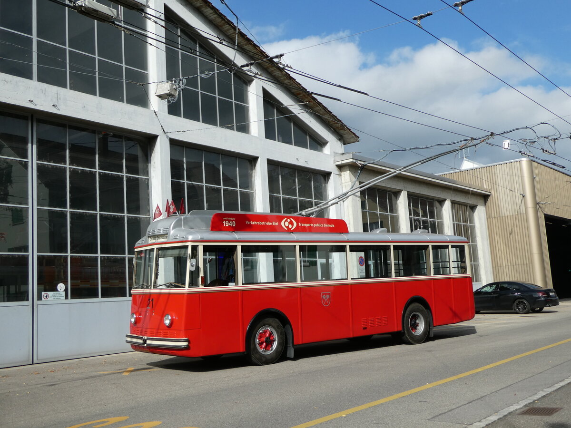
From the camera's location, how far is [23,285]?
14477 mm

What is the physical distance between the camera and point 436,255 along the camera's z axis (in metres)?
15.6

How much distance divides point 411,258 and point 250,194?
818cm

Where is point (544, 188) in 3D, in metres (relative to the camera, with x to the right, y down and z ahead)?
(16.70, -1.67, 36.94)

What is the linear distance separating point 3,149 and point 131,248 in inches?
177

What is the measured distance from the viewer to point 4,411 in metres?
7.90

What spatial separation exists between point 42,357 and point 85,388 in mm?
5807

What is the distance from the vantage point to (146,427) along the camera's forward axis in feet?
20.8

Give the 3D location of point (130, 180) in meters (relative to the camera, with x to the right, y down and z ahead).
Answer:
(-4.75, -1.03, 17.56)

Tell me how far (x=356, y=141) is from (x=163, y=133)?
10.8m

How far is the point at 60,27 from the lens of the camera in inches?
638

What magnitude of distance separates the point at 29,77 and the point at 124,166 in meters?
3.64

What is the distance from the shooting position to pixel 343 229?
13.6 meters

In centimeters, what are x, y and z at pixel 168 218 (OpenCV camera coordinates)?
(-234, 9, 1147)

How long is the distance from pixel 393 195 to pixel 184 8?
1455cm

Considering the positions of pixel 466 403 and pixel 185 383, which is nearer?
pixel 466 403

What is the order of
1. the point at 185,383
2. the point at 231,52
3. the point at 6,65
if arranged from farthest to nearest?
the point at 231,52 > the point at 6,65 > the point at 185,383

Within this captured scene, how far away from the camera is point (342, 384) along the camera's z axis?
341 inches

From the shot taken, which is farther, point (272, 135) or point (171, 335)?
point (272, 135)

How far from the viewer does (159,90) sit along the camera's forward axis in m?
18.0

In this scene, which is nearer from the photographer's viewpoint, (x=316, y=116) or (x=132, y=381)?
(x=132, y=381)

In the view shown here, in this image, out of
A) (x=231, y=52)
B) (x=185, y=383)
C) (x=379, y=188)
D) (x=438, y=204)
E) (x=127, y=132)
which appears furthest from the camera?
(x=438, y=204)

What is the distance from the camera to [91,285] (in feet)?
52.3
